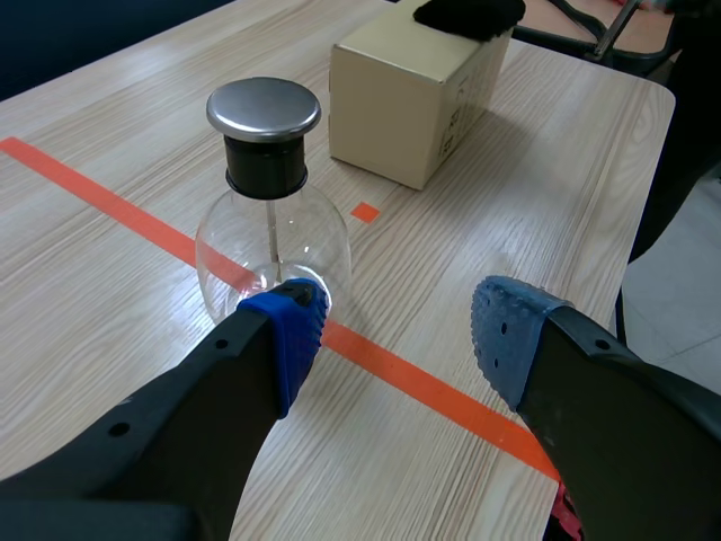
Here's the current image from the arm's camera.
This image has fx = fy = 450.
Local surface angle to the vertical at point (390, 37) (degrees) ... 89°
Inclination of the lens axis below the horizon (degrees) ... 51°
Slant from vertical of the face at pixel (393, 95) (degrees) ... 2°
